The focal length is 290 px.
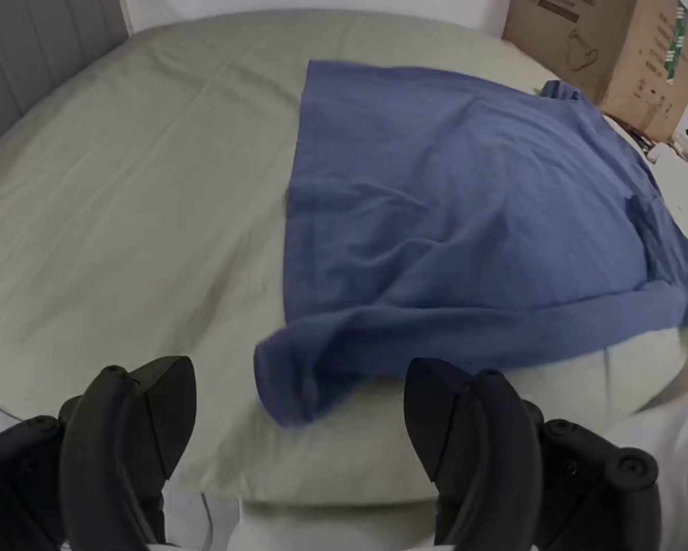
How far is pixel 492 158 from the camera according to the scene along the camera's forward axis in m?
0.283

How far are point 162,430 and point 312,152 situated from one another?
24.9cm

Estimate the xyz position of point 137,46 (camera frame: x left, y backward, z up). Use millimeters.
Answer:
(571, -499, 635)

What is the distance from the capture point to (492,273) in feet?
0.662

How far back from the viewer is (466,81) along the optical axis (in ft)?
1.327

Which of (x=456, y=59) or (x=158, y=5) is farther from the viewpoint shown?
(x=158, y=5)

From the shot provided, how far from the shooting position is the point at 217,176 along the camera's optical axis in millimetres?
230

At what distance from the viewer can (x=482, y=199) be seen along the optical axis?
0.806ft

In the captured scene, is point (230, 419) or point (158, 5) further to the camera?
point (158, 5)

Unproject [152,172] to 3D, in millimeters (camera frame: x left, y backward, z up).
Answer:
(184, -228, 95)

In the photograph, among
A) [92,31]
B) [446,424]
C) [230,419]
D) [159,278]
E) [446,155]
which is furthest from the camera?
[92,31]

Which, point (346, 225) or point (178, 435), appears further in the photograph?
point (346, 225)

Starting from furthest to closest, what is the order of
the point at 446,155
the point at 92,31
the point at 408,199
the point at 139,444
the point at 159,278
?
the point at 92,31, the point at 446,155, the point at 408,199, the point at 159,278, the point at 139,444

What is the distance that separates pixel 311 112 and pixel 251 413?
30.2 cm

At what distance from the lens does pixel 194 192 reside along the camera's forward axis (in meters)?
0.218

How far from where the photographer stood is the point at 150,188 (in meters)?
0.217

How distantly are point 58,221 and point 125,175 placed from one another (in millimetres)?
85

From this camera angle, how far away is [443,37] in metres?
0.594

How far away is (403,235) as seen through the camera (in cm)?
21.1

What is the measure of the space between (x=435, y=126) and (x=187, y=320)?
1.047 ft

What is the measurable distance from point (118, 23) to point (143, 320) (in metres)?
1.171

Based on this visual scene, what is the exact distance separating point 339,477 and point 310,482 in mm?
14

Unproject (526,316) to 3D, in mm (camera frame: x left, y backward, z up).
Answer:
(-128, -182, -33)
